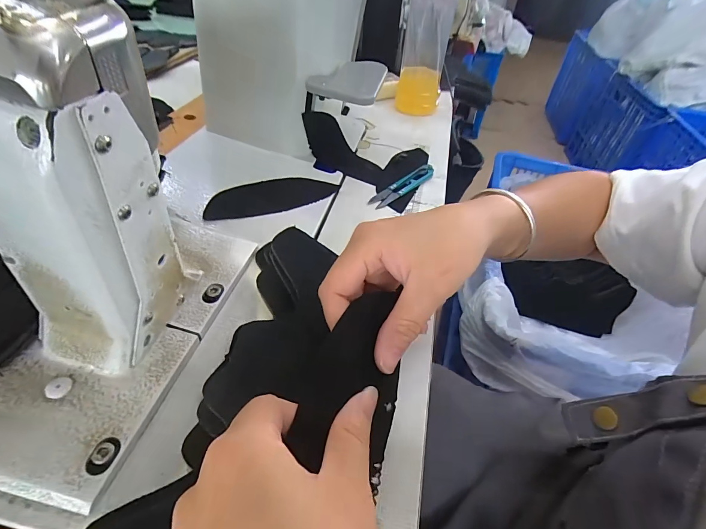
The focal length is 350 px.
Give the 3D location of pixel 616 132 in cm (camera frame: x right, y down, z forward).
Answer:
(132.8, -66.4, 173.6)

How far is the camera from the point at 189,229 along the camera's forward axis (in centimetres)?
29.8

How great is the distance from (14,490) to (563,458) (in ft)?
1.292

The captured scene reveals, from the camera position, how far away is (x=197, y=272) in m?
0.265

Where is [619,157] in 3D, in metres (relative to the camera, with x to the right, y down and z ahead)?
(1.303, -0.521, 1.682)

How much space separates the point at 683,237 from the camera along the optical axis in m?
0.236

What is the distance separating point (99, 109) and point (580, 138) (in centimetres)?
250.0

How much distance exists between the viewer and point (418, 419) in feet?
0.722

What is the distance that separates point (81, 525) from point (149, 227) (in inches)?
5.72

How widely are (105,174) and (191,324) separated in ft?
0.394

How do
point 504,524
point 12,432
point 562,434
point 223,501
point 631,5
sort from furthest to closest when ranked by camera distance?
point 631,5, point 562,434, point 504,524, point 12,432, point 223,501

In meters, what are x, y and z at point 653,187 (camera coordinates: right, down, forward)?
(0.230, -0.058, 0.262)

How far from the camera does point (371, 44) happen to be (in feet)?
2.556

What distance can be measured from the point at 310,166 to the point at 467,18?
1.387 meters

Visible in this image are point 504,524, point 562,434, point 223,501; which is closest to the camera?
point 223,501

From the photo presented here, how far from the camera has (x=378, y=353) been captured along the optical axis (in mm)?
187

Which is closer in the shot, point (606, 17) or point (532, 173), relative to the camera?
point (532, 173)

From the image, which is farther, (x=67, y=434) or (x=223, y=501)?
(x=67, y=434)

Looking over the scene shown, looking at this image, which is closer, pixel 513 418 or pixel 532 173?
pixel 513 418

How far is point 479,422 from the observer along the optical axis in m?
0.355

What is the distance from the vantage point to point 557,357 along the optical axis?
45.7 cm

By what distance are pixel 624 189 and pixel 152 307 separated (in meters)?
0.358

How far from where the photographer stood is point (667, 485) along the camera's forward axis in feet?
0.587
